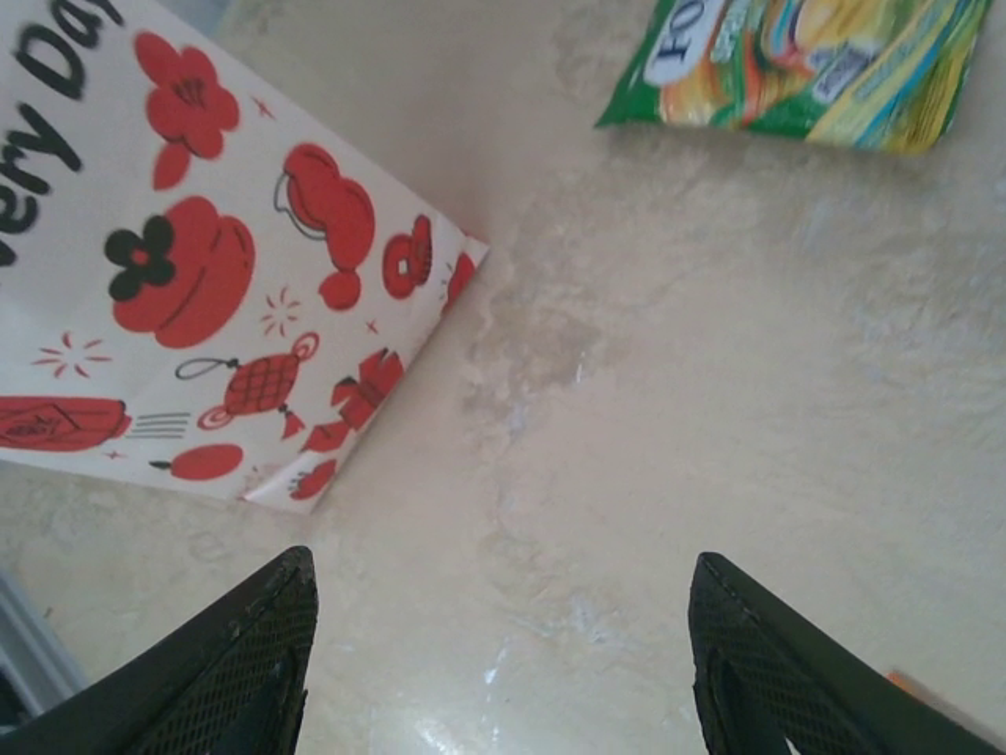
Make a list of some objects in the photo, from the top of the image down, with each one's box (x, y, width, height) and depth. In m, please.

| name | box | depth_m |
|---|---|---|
| white red paper bag | [0, 0, 487, 511] | 0.230 |
| green snack packet | [599, 0, 393, 153] | 0.274 |
| gray metal bar | [0, 571, 88, 146] | 0.501 |

